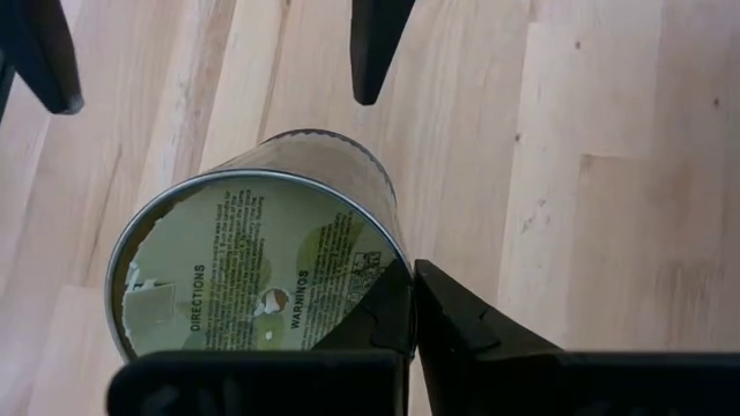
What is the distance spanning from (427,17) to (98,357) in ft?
1.189

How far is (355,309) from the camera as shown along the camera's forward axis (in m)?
0.073

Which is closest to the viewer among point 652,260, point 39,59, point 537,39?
point 39,59

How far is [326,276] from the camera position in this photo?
0.102 m

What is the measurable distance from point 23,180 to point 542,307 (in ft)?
1.372

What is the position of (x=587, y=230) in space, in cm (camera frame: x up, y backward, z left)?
(-1.4, -25.9, -15.1)

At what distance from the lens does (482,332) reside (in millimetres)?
63

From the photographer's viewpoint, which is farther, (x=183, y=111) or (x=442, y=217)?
(x=183, y=111)

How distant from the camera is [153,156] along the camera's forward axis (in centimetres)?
29.7

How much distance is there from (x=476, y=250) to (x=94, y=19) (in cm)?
37.5

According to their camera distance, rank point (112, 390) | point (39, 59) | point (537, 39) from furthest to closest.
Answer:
point (537, 39), point (39, 59), point (112, 390)

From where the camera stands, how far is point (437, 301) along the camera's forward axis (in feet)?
0.246

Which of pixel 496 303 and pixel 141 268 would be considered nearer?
pixel 141 268

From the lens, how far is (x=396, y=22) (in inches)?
3.93

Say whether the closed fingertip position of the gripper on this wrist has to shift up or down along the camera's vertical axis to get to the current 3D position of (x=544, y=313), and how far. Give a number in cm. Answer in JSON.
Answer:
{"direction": "down", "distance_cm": 5.2}

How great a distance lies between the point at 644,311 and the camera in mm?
249

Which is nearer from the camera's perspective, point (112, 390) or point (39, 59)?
point (112, 390)

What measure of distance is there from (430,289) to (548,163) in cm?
22.5

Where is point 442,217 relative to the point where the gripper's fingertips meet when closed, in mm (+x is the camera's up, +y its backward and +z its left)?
(13, -161, -40)

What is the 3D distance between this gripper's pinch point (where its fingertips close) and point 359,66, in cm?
6.3

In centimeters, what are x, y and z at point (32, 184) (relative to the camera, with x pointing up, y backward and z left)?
(2.2, -30.4, 27.9)

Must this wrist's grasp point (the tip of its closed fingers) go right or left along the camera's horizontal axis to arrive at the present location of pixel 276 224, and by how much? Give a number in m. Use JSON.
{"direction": "left", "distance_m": 0.035}

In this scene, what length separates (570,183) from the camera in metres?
0.265

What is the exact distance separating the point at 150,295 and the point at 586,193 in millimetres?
270

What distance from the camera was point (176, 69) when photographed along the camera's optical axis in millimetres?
306

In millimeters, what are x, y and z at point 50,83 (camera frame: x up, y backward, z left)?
(29, -84, 73)

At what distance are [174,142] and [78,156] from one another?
0.275ft
